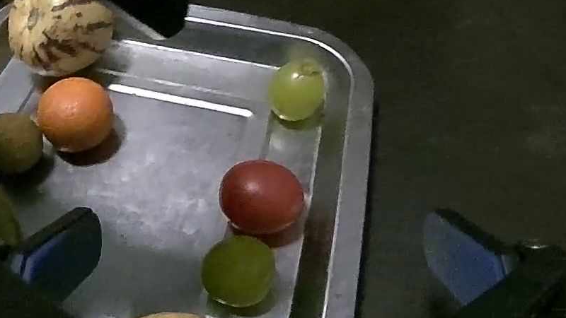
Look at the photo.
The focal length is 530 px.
To crop the melon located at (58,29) out of this picture while leaving the green fruit located at (239,268) in, which edge, left or right, should the crop come from? left
If the camera swivels sideways, in which direction, right or left, does the metal tray located at (187,95) get centred before it is lost? left
Turn the image a quarter turn anticlockwise: which of the green fruit located at (239,268) or the melon is then nearer the left-hand edge? the melon
Is the list [the melon, the green fruit located at (239,268)] already sorted by image x from largest to smallest, with x growing rightward? no
If the robot turns its camera a little to the left, does the metal tray located at (187,95) move toward the middle of the view? yes
If you convert top-origin pixel y to y-up coordinates using y' = height - y, which has the larger y', the melon or the green fruit located at (239,268)? the melon
